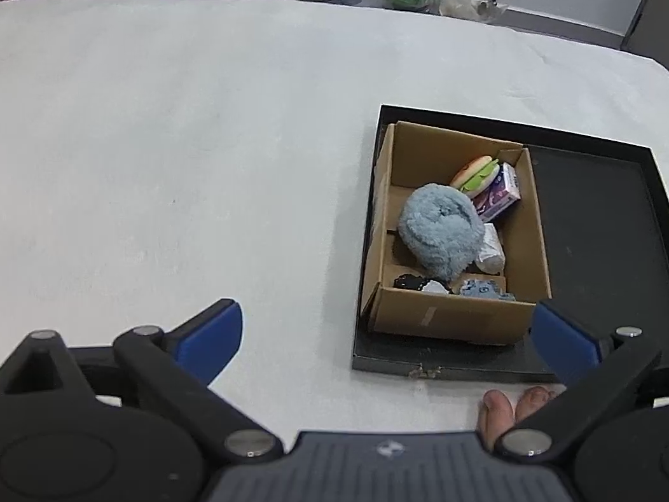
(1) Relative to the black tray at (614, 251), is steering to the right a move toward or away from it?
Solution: toward
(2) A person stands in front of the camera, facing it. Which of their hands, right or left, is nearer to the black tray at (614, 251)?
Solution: left
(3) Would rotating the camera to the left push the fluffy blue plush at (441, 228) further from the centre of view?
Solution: yes
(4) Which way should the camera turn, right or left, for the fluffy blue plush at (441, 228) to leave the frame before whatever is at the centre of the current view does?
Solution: left
